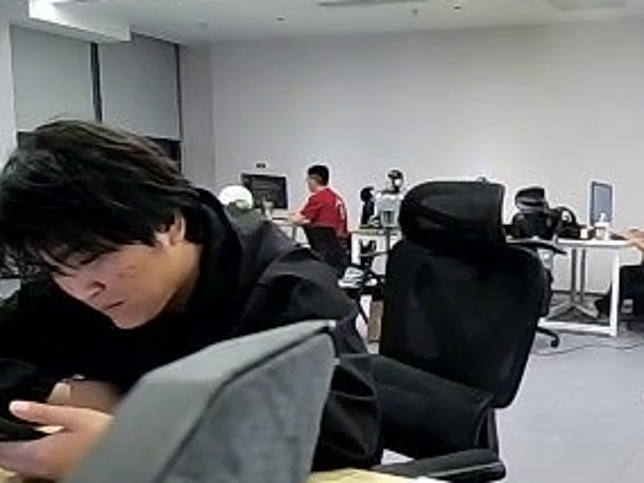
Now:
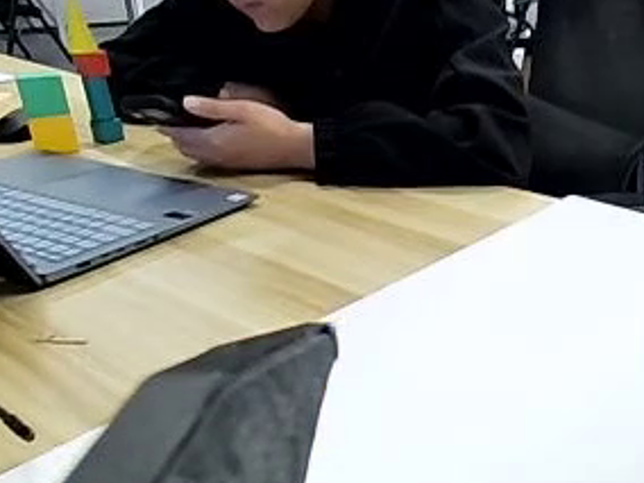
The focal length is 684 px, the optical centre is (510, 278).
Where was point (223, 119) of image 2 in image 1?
[54, 427]
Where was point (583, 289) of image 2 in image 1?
out of view
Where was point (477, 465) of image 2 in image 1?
out of view
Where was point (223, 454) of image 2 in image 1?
on the gripper
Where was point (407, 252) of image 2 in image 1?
out of view
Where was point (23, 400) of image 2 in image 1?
out of view
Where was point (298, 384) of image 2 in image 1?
on the gripper
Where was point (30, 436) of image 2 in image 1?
out of view
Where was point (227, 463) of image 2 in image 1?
on the gripper
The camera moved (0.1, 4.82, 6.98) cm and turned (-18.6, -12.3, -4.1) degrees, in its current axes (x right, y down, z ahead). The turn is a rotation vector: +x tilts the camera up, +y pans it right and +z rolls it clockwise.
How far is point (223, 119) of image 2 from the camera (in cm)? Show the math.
In image 1: (54, 427)
Lens distortion: small
Corrected for the turn = (54, 427) rotated by (18.6, 12.3, 4.1) degrees = (245, 174)
Parallax in y = 174 - 119 = 55 px
Pixels from centre = 174 - 278 = -104 px
Depth = (focal length * move down - pixels from centre * move ahead) / parallax = (684 * 4.82 - (-104) * 6.98) / 55 = (3296.88 - (-725.92)) / 55 = 4022.8 / 55 = 73.1 cm
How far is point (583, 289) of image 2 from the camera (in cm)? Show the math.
In image 1: out of view, so can't triangulate
Depth ≈ 55.0 cm
